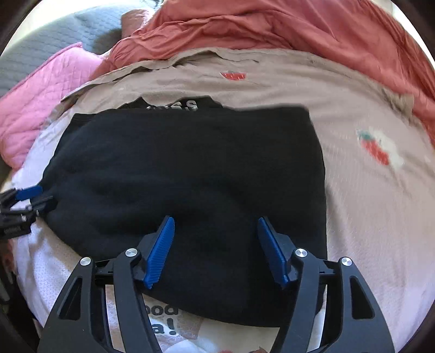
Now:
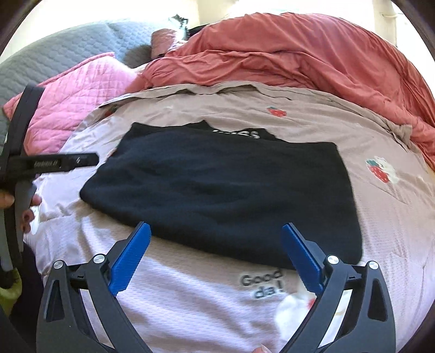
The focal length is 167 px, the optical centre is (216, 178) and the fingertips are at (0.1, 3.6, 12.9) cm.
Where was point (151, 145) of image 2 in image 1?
[86, 138]
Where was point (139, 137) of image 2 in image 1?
[76, 130]
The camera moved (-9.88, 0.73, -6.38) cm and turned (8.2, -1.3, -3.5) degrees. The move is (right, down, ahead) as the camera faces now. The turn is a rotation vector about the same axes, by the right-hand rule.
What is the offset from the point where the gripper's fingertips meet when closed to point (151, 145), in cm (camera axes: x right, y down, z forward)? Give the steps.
In image 1: (86, 138)
Lens distortion: too large to triangulate
Depth ~ 27.5 cm
Right of the camera ~ -11.4 cm
Down from the camera ~ -5.8 cm
From the fingertips = (right, down, depth) - fingertips = (-11.4, -5.8, 27.5) - (0.1, 3.6, 12.9) = (-11.5, -9.4, 14.6) cm
Between the fingers? no
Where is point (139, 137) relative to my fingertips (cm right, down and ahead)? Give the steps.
In image 1: (76, 130)
Lens distortion: too large to triangulate
Depth ~ 31.0 cm
Right of the camera ~ -15.7 cm
Down from the camera ~ -8.4 cm
From the fingertips = (right, down, depth) - fingertips = (-15.7, -8.4, 31.0) - (0.1, 3.6, 12.9) = (-15.8, -12.0, 18.1) cm
Between the fingers? no
